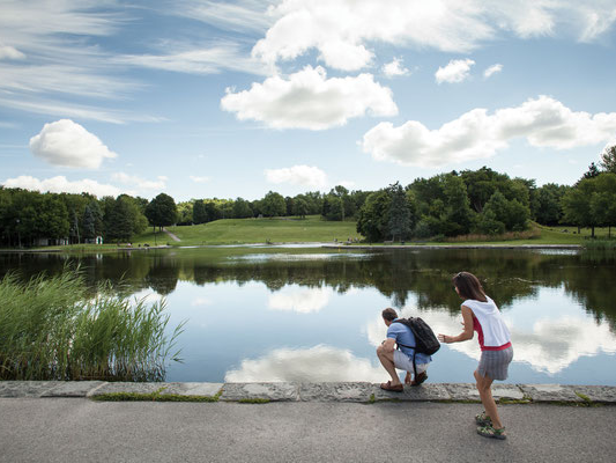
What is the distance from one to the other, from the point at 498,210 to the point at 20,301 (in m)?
62.6

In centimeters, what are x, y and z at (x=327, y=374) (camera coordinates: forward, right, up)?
(729, 35, -251)

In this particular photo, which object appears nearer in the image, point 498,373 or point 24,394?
point 498,373

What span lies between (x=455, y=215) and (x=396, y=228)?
30.4ft

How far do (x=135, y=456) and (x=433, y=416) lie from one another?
2.89 m

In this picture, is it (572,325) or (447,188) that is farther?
(447,188)

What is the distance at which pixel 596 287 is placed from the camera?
15840mm

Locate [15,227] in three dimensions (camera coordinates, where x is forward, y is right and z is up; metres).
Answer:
(67.57, -46.96, 0.64)

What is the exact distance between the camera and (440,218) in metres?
62.1

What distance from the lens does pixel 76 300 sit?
801 cm

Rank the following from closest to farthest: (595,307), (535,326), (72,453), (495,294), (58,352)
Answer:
(72,453), (58,352), (535,326), (595,307), (495,294)

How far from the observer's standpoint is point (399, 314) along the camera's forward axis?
11570 millimetres

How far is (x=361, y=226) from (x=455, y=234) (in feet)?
49.1

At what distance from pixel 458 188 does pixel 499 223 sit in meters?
8.12

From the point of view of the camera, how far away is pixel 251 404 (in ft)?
15.5

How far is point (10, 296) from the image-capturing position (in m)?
7.31

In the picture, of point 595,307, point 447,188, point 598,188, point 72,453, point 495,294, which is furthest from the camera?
point 447,188

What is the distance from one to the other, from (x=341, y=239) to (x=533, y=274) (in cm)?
5735

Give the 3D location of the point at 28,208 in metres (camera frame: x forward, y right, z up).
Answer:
(66.34, -44.12, 3.55)

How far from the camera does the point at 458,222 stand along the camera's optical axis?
6202 centimetres

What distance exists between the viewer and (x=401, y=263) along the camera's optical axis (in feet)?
93.3

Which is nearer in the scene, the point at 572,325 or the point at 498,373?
the point at 498,373

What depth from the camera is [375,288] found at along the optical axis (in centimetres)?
1677
